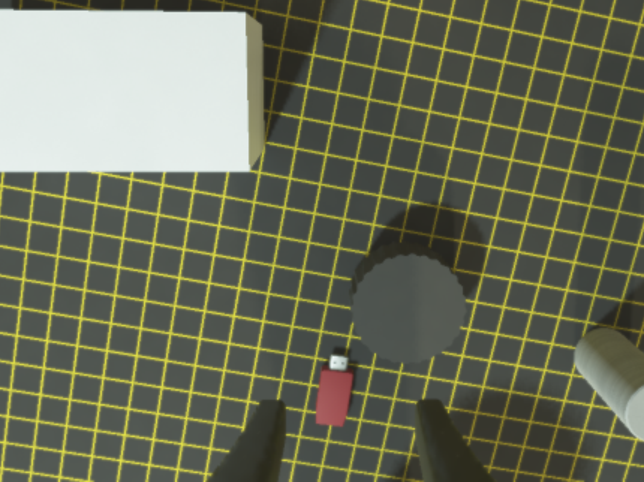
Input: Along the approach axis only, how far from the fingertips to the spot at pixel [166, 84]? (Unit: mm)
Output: 82 millimeters
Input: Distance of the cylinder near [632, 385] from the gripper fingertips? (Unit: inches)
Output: 6.4 inches
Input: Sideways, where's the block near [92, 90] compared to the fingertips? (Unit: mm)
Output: 85 millimeters left
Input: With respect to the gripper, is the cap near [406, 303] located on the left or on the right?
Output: right
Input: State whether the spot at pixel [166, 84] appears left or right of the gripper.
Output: left
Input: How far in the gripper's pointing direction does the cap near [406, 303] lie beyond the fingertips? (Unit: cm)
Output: 13.5 centimeters
